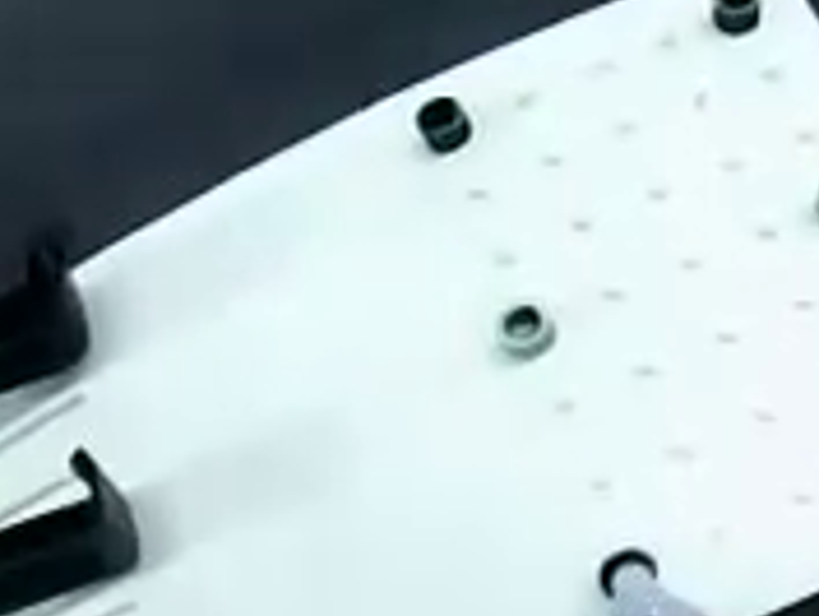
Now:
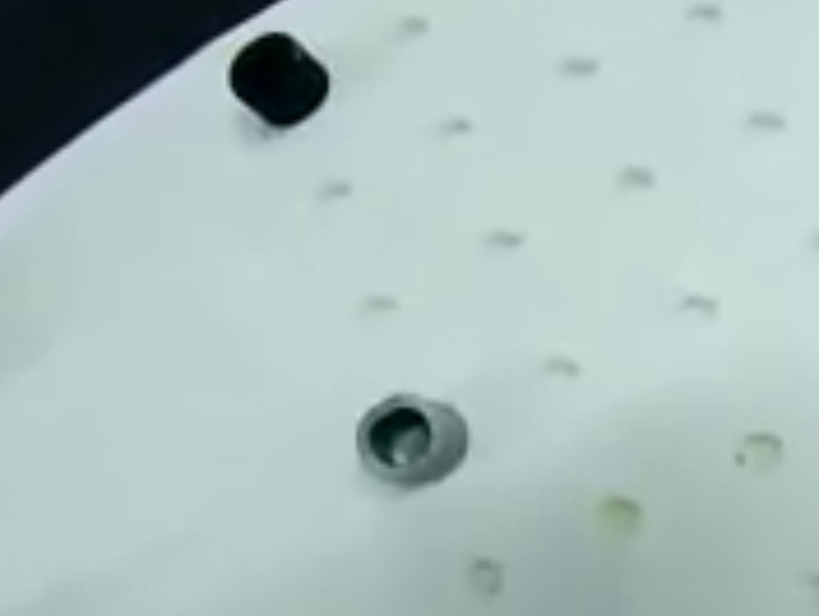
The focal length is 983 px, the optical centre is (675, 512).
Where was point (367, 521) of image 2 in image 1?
[493, 379]
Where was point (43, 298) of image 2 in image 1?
[262, 248]
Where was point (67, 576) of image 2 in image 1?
[272, 423]
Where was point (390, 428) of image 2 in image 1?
[515, 320]
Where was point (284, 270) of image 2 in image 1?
[441, 238]
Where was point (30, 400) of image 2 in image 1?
[249, 312]
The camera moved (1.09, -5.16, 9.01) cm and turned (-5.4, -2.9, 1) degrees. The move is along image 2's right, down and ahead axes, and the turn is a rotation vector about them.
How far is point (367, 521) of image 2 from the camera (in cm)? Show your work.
Same point in image 1: (493, 379)
Lens distortion: too large to triangulate
Depth by eye: about 13.1 cm
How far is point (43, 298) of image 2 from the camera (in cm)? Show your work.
Same point in image 1: (262, 248)
Lens distortion: too large to triangulate
Depth by eye: about 13.8 cm
